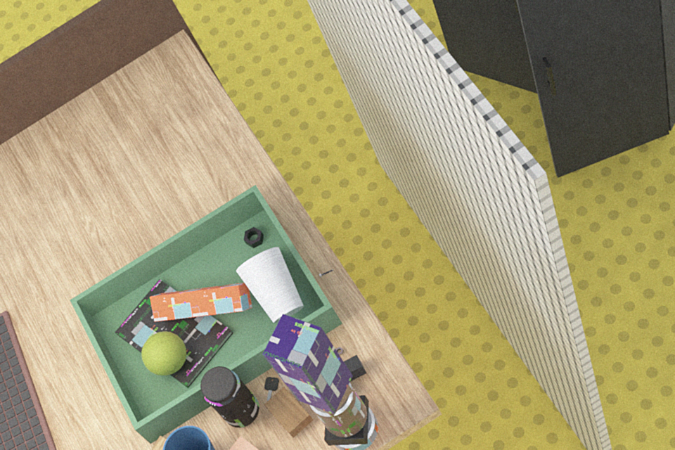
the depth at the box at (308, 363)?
Roughly 2.06 meters
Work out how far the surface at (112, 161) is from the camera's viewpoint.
Roughly 2.79 meters
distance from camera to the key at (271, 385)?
Roughly 2.48 meters
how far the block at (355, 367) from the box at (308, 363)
Roughly 0.38 meters
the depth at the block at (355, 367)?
Roughly 2.43 meters
